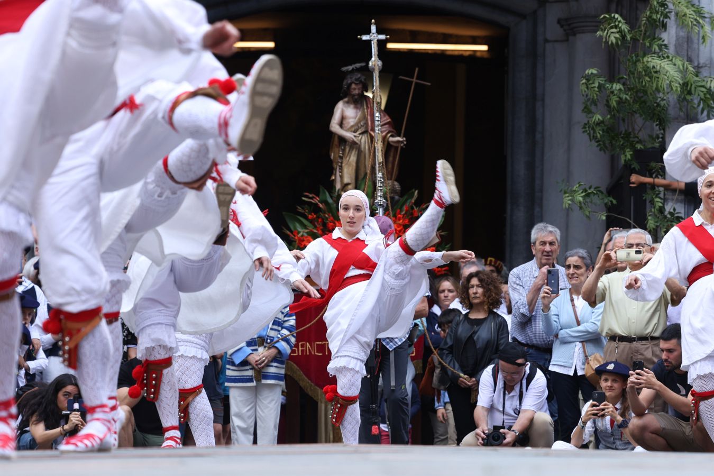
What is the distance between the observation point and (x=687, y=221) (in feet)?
46.5

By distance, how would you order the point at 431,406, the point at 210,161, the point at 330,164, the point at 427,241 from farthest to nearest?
the point at 330,164
the point at 431,406
the point at 427,241
the point at 210,161

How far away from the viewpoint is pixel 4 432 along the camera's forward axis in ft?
29.5

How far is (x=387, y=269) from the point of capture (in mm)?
15866

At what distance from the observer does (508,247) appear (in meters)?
27.8

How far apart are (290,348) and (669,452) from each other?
29.9 feet

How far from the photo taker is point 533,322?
57.2 ft

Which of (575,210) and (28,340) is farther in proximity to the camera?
(575,210)

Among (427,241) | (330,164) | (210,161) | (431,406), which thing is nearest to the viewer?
(210,161)

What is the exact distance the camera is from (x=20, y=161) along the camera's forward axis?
353 inches

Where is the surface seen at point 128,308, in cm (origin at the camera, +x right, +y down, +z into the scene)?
(-127, 39, 1321)

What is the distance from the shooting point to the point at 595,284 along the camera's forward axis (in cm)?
1616

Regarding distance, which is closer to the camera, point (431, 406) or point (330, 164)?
point (431, 406)

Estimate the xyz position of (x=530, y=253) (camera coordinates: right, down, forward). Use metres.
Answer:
(1.97, 0.17, 27.06)

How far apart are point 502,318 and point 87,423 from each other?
810cm

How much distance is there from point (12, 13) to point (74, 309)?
1186mm

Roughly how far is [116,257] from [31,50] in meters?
2.33

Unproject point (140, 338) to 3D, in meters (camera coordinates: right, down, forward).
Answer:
(-1.17, 0.54, 12.84)

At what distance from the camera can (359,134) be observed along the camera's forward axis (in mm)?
26954

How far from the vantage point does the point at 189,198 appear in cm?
1211

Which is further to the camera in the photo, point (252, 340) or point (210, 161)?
point (252, 340)

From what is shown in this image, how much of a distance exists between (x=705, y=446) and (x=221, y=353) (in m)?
4.20

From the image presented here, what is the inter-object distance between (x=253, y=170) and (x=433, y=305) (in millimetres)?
15883
